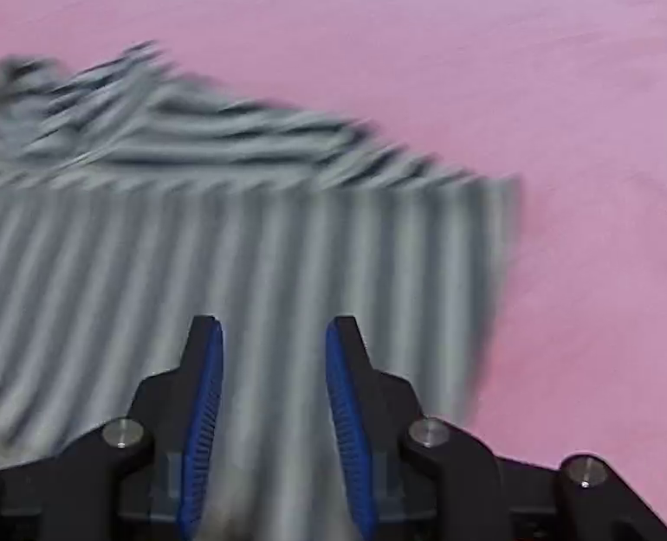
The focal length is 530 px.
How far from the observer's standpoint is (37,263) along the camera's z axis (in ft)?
0.71

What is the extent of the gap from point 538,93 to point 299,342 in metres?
0.20

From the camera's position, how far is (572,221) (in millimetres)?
228

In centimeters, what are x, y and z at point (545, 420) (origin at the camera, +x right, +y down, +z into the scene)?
(7.9, 5.7, 18.3)

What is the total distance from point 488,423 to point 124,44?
0.33 metres

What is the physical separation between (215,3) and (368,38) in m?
0.13

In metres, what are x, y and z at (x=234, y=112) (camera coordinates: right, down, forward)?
(-0.051, -0.082, 0.265)

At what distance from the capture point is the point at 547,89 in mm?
280

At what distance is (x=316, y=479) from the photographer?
0.17m

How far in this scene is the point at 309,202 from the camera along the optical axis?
230mm

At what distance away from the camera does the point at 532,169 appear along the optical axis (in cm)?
24.6

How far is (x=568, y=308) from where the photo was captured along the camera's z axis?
8.09 inches

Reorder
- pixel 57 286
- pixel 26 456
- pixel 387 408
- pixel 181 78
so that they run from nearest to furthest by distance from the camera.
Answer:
pixel 387 408 → pixel 26 456 → pixel 57 286 → pixel 181 78

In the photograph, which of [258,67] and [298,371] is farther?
[258,67]

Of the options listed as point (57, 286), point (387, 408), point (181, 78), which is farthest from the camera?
point (181, 78)

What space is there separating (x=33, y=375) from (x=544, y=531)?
0.634 feet

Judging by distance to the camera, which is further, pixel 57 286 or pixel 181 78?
pixel 181 78

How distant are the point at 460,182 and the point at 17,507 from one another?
0.21 meters

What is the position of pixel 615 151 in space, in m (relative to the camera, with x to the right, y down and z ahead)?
(0.153, -0.058, 0.250)

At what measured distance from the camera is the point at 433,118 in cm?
26.9

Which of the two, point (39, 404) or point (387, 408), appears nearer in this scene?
point (387, 408)

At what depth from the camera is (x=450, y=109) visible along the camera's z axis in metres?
0.27

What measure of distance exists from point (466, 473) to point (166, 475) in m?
0.04
